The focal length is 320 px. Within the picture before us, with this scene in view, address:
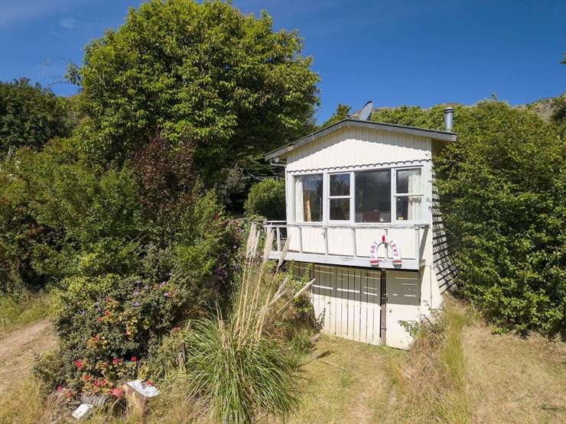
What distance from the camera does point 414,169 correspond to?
7320mm

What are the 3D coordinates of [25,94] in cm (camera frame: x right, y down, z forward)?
(-1996, -913, 2461)

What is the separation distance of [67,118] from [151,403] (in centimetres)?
2774

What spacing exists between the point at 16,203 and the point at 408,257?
1013 cm

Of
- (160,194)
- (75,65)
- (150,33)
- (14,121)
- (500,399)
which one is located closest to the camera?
(500,399)

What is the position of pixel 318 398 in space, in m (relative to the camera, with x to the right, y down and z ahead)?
(0.62, 3.28, 5.57)

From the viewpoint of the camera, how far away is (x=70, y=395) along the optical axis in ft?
15.4

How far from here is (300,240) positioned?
8.23m

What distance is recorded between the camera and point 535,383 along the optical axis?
4387mm

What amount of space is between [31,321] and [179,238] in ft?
16.7

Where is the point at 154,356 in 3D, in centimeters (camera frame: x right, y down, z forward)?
(-210, 237, 520)

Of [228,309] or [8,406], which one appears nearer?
[8,406]

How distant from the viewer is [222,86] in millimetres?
10695

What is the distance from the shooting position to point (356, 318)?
8242 mm

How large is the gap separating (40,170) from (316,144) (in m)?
6.41

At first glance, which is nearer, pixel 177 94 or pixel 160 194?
pixel 160 194

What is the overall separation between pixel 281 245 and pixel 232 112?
16.5ft

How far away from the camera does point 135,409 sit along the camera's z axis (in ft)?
14.9

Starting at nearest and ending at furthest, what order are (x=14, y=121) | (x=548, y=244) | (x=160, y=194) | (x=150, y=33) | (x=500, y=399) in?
1. (x=500, y=399)
2. (x=548, y=244)
3. (x=160, y=194)
4. (x=150, y=33)
5. (x=14, y=121)

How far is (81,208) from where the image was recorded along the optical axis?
588 centimetres

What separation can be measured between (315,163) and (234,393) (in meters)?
5.97

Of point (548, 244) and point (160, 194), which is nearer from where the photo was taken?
point (548, 244)

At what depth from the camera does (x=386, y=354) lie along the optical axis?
7383mm
